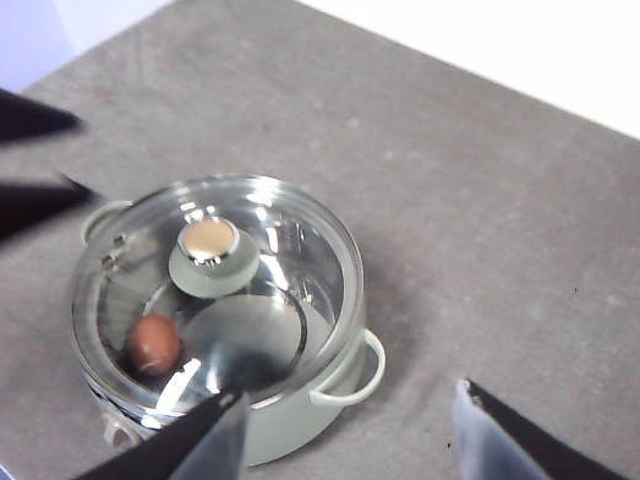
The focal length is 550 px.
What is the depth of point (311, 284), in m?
0.553
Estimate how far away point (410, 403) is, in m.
0.543
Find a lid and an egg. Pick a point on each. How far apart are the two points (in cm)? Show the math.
Lid: at (223, 284), depth ≈ 41.8 cm
Egg: at (154, 342), depth ≈ 48.0 cm
Difference across the image ≈ 8.9 cm
Depth difference = 48.0 − 41.8 = 6.2 cm
Total distance = √(difference across the image² + depth difference²) = √(8.9² + 6.2²) = 10.8 cm
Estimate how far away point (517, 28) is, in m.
0.761
